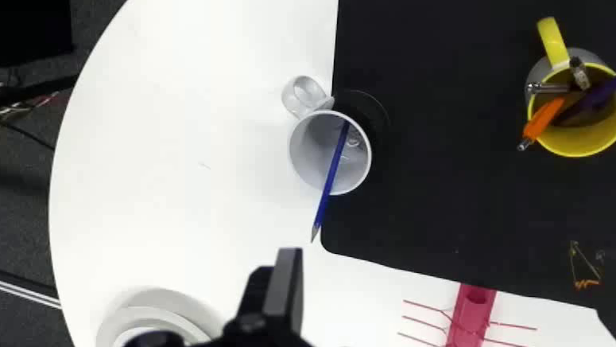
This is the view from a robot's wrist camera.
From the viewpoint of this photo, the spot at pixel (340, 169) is 59.0cm away.
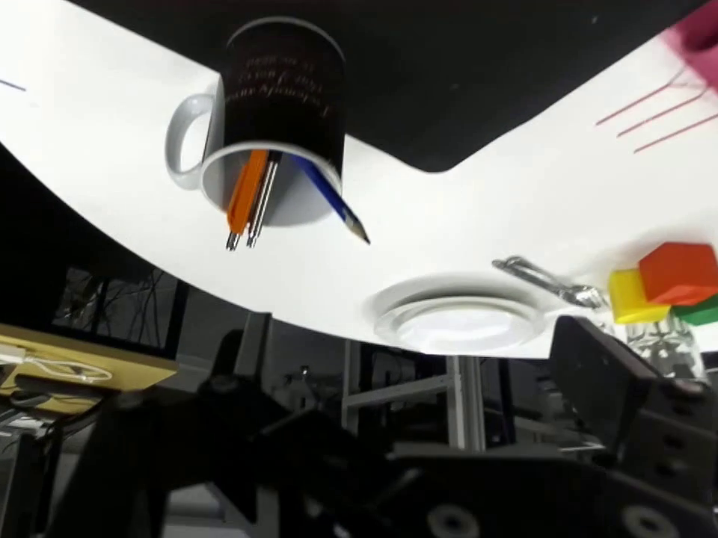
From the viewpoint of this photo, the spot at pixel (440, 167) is 47.1cm away.
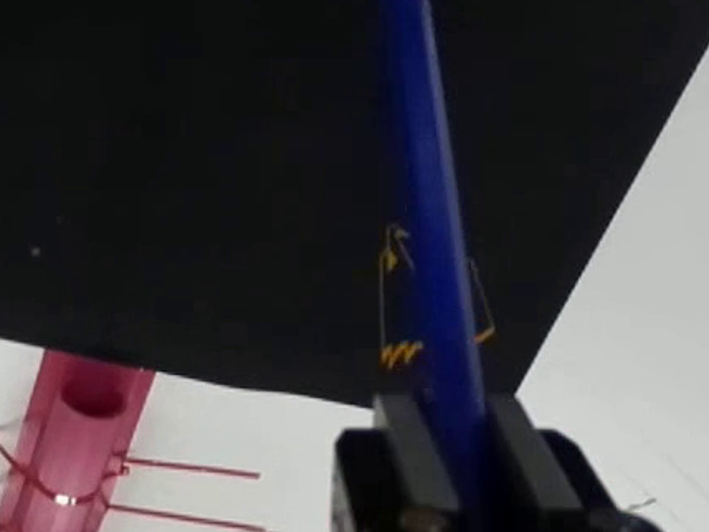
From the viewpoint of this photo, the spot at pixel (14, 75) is 38.2cm away.
